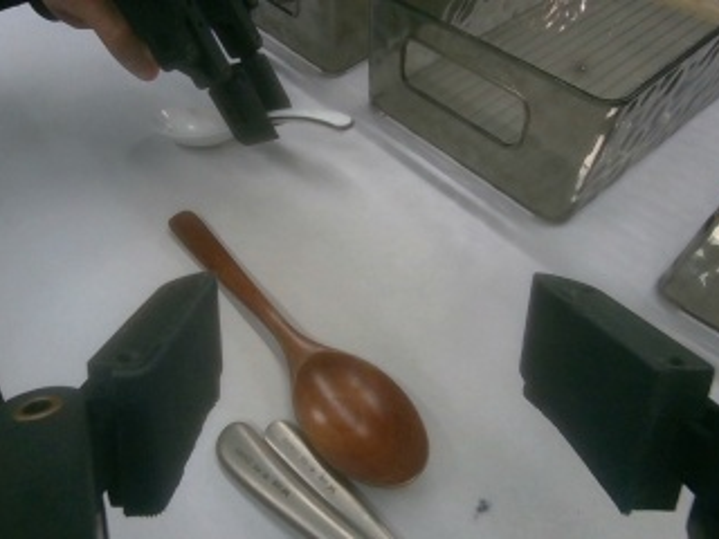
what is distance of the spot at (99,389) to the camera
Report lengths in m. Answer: 0.064
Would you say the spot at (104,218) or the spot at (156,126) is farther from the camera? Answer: spot at (156,126)
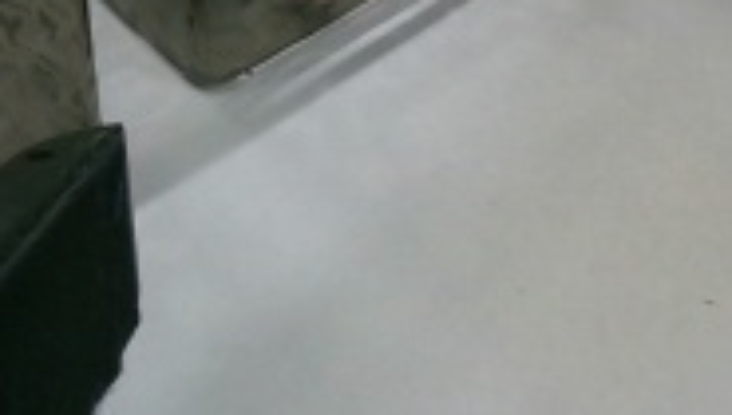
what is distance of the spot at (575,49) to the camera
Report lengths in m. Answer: 0.322
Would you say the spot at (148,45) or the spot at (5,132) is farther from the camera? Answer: spot at (148,45)
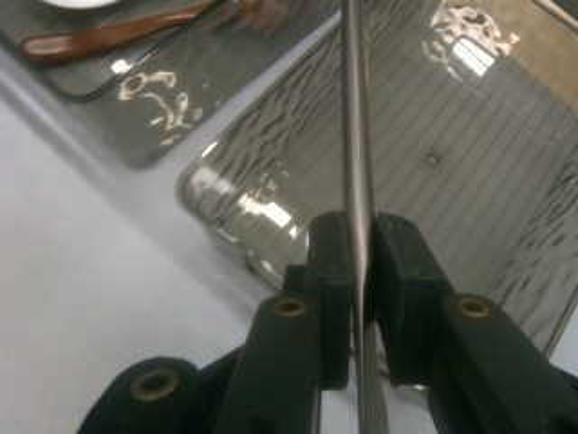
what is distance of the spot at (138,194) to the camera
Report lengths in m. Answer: 0.232
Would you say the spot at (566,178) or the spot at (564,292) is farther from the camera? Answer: spot at (566,178)
